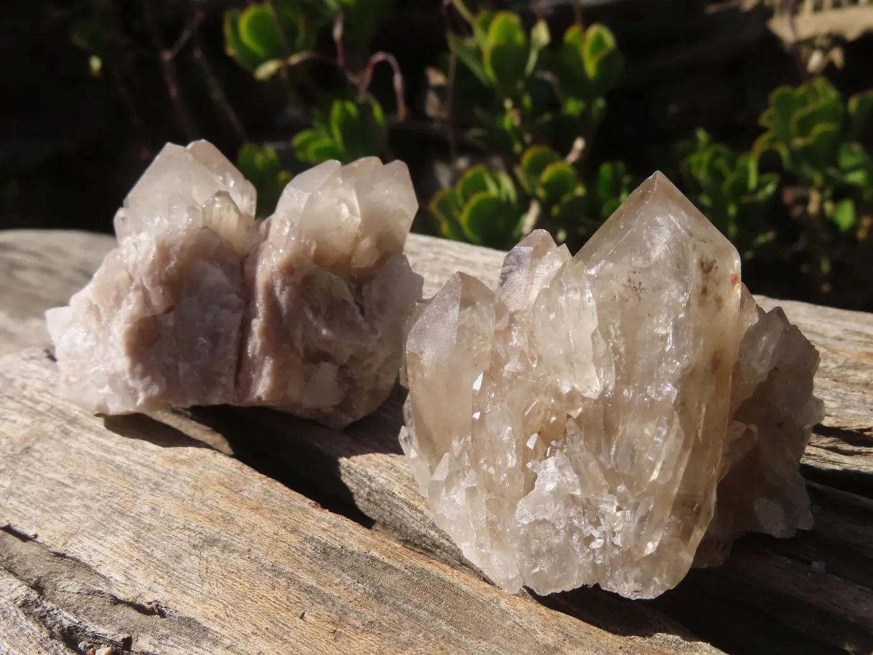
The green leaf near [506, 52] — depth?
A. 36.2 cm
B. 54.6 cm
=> A
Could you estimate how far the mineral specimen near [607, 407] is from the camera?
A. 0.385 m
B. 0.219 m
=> B
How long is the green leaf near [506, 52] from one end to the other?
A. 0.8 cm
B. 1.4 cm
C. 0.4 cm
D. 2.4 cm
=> D
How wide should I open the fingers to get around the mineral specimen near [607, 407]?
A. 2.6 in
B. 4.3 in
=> A
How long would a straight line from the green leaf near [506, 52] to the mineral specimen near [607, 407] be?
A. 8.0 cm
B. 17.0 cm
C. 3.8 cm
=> B
